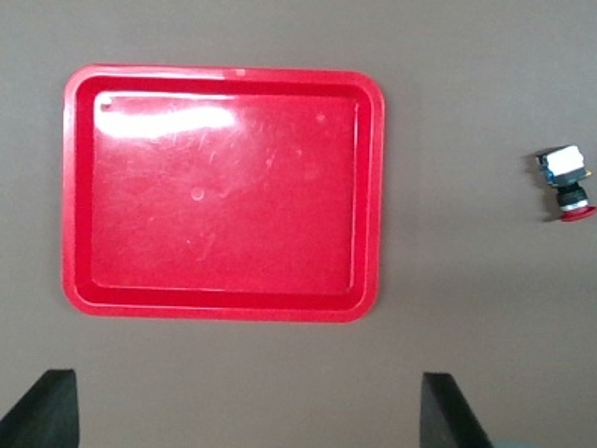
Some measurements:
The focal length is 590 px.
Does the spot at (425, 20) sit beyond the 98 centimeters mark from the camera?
no

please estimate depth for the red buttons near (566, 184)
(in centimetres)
roughly 62.6 centimeters

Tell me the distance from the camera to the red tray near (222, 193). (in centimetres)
roughly 63.7 centimeters

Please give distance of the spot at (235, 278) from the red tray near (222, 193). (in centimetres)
roughly 9.4 centimeters

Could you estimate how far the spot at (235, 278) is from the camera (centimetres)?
roughly 64.9 centimeters

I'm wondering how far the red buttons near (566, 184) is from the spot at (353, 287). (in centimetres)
roughly 25.2 centimeters

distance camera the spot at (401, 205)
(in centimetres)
roughly 64.8 centimeters

